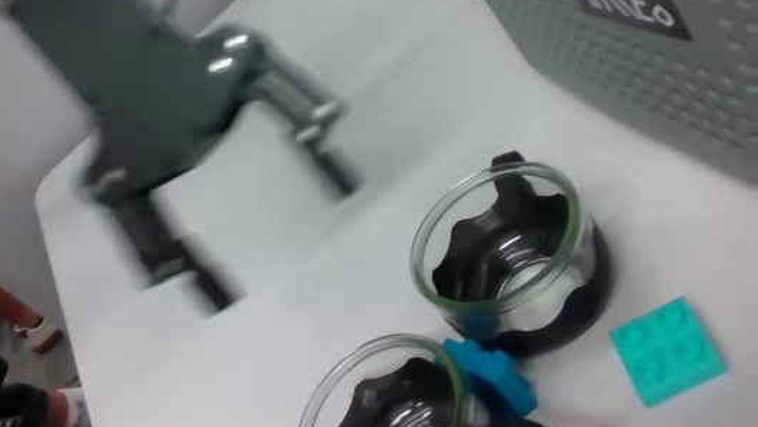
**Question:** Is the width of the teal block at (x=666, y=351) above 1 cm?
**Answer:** yes

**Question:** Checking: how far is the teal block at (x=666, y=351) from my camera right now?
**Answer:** I'd estimate 32.5 cm.

